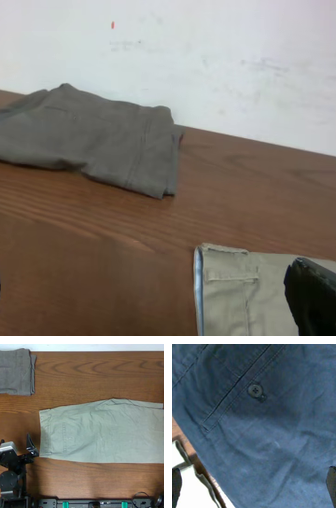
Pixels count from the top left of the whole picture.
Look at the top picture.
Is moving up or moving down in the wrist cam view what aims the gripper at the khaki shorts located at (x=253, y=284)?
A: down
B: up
A: down
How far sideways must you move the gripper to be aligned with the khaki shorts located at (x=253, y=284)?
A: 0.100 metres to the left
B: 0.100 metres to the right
B: 0.100 metres to the right
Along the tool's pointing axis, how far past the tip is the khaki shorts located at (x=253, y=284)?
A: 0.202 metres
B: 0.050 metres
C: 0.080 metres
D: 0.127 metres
D: 0.127 metres
